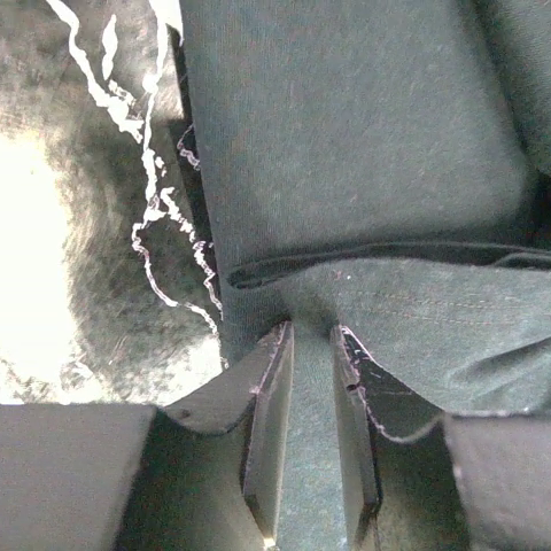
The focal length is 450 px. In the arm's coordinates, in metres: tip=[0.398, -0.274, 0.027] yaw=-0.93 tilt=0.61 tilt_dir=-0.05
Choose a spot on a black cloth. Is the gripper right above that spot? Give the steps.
Black cloth: pixel (443, 178)
Going straight down, the gripper lands at: (308, 335)
Error right in the image ≈ 0.053 m
Error up in the image ≈ 0.049 m
Image right, in the arm's axes = (cos(yaw), sin(yaw)) = (cos(-0.93), sin(-0.93)) = (0.598, -0.802)
Image up, in the arm's axes = (-sin(yaw), cos(yaw)) = (0.802, 0.598)
Move = error right × image right + error up × image up = 0.053 × (0.598, -0.802) + 0.049 × (0.802, 0.598) = (0.071, -0.013) m
Target = tip + move = (0.398, -0.274) + (0.071, -0.013) = (0.469, -0.287) m
Distance to move = √(0.071² + (-0.013)²) = 0.072 m
Lined up (within 0.02 m)? 0.072 ≥ 0.02, so no
